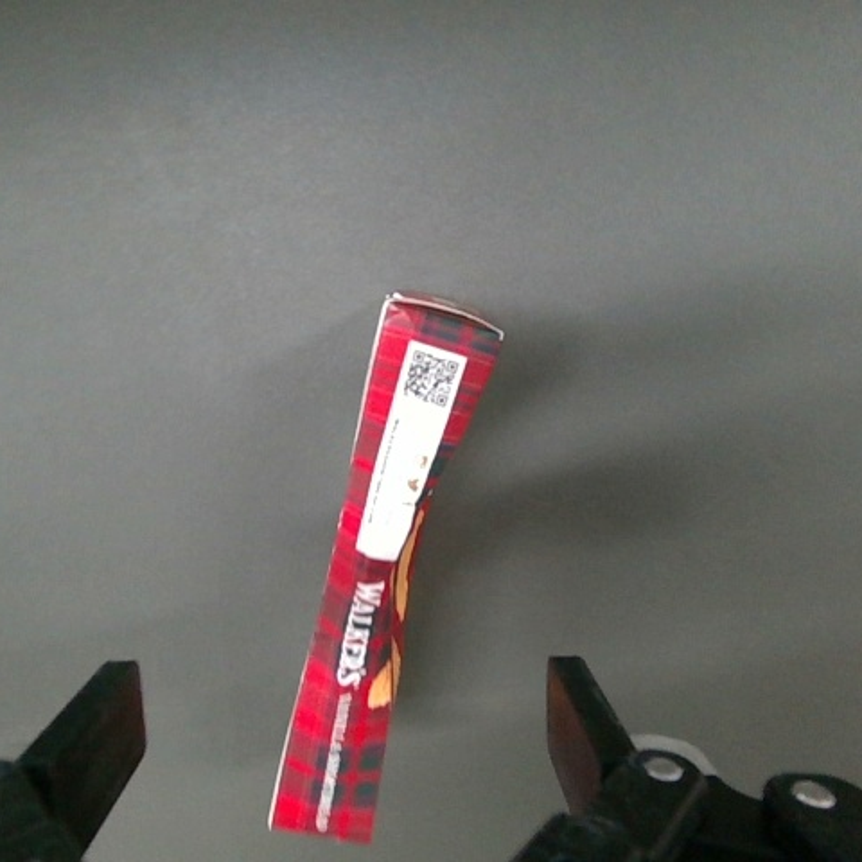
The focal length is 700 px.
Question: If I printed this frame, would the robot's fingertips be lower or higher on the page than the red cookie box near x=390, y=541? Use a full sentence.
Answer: The robot's fingertips are lower in the frame.

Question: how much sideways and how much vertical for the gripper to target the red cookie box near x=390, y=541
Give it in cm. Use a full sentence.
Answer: In its own frame, the gripper should go toward the red cookie box near x=390, y=541 by 1.2 cm to the right and 0.6 cm up.

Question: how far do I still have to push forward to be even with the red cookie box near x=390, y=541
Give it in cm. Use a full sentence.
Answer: Along the gripper's pointing direction, the red cookie box near x=390, y=541 lies ahead of the fingertips by 7.5 cm.

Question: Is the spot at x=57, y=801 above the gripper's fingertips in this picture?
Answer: No.

